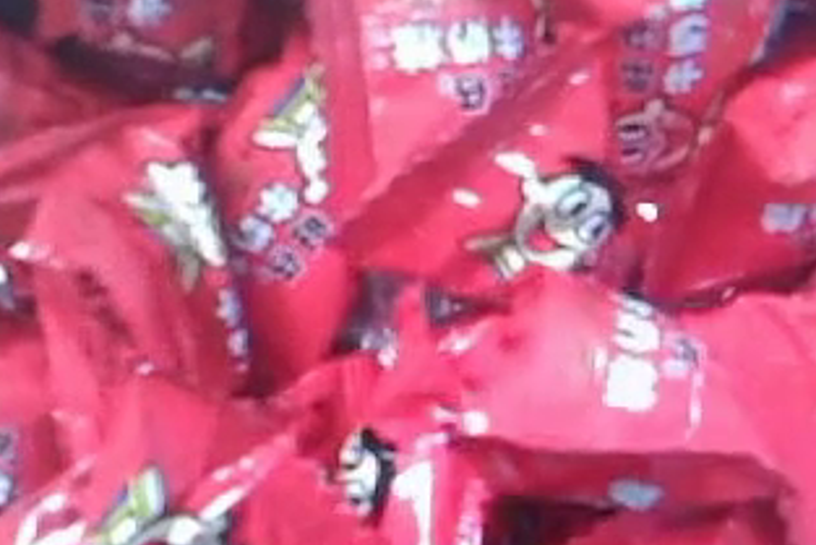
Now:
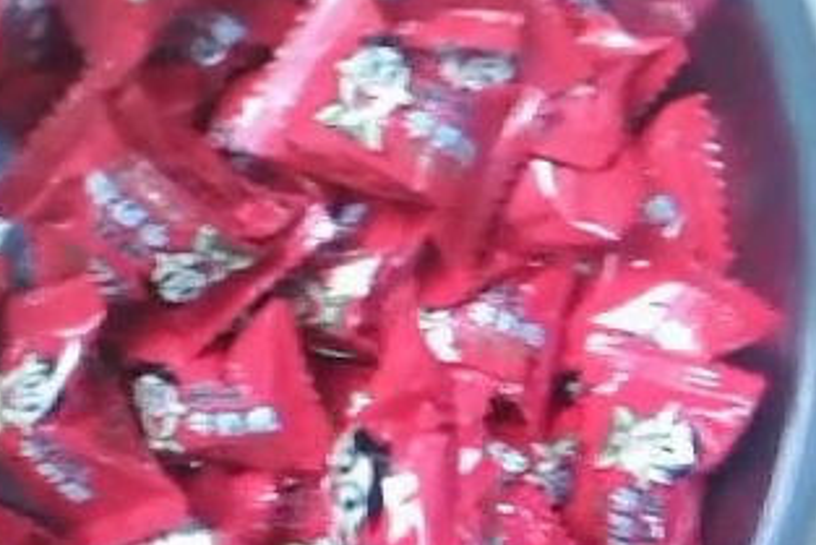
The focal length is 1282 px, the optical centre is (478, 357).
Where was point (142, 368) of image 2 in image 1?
out of view
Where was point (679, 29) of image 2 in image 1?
out of view
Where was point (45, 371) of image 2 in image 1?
out of view
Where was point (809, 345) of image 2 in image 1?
out of view
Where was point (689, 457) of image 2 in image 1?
out of view
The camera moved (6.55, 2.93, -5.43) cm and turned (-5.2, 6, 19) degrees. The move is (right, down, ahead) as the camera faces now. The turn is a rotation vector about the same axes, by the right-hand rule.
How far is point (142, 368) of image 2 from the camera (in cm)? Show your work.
Same point in image 1: out of view, so can't triangulate
Depth by eye ~ 20.1 cm
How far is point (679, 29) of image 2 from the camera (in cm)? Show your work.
Same point in image 1: out of view, so can't triangulate
Depth by eye ~ 21.4 cm
